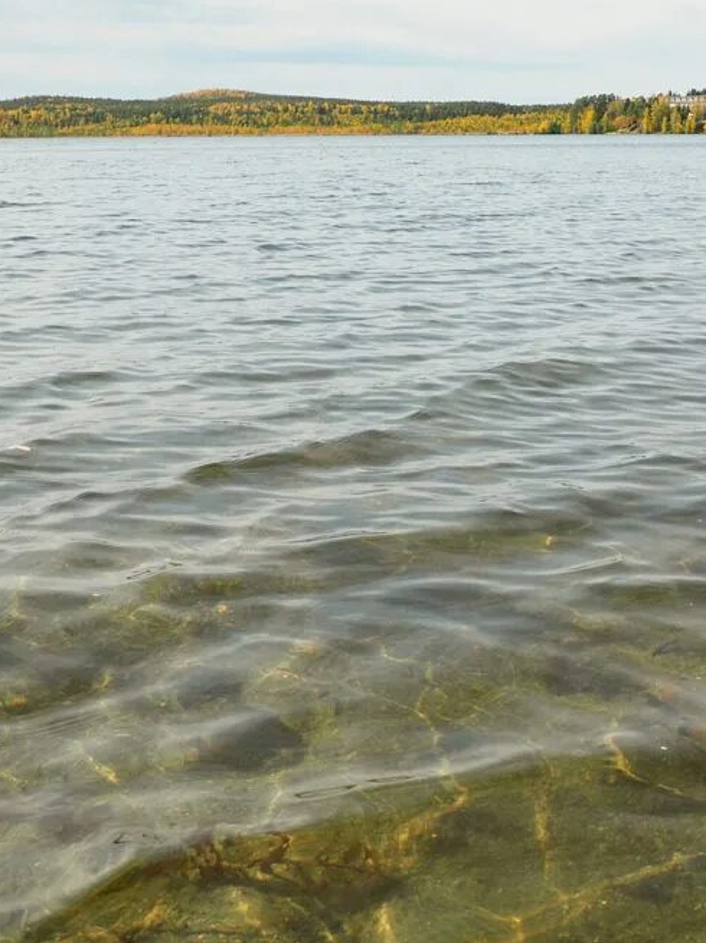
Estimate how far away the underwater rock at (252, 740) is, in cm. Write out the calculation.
Opposite edges: (202, 763), (300, 730)
True span ≈ 36.7 cm
Span in the image = √((300 − 202)² + (763 − 730)²) = 103 px
Focal length ≈ 1050 px
Depth = focal length × true span / span in the image = 1050 × 36.7 / 103 = 374.1 cm
